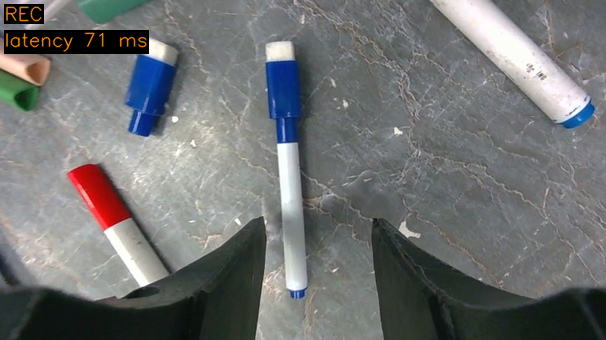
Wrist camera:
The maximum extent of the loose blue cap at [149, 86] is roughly 4.0 centimeters.
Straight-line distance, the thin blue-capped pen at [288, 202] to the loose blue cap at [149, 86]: 7.6 centimeters.
